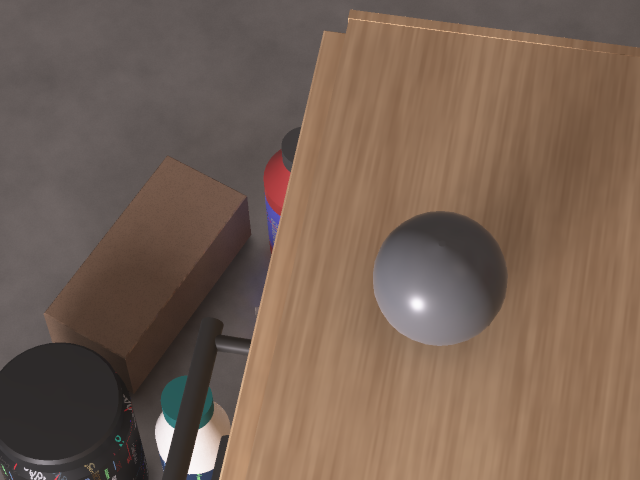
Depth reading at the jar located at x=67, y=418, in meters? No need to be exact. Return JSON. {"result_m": 1.09}
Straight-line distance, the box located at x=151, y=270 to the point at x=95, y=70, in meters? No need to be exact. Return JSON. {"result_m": 0.21}
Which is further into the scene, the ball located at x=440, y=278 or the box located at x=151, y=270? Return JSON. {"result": "box"}
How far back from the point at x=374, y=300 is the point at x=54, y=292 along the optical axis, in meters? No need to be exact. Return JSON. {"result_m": 0.46}
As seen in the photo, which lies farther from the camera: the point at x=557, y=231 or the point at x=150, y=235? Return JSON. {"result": "point at x=150, y=235"}
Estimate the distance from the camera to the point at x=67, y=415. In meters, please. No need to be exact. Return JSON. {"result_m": 1.10}
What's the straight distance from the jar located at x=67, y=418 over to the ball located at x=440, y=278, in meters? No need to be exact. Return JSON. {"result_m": 0.40}
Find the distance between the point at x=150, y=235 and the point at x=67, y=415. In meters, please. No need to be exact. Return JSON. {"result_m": 0.18}
